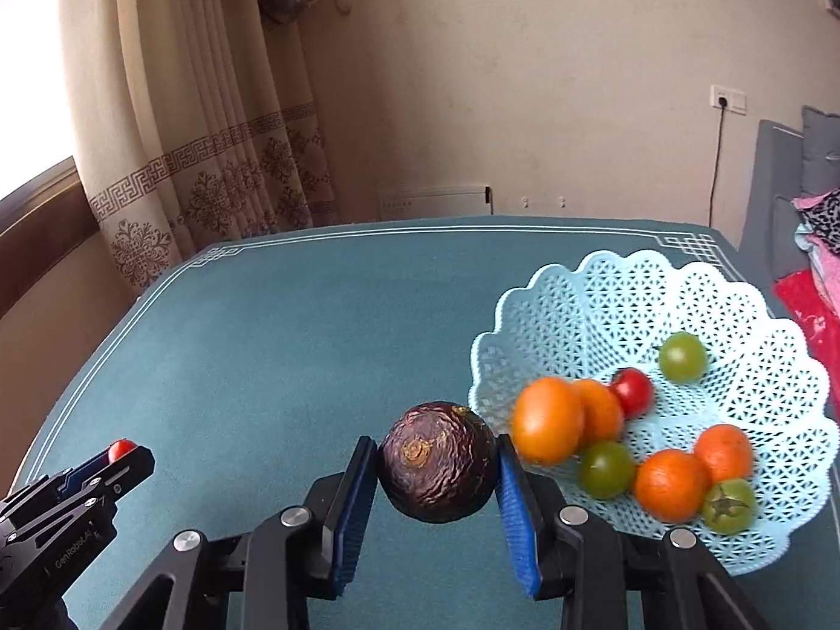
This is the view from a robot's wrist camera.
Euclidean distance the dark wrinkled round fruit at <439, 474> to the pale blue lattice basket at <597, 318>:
18.8 centimetres
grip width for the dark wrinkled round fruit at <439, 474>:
3.4 centimetres
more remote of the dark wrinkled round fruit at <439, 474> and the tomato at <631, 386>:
the tomato
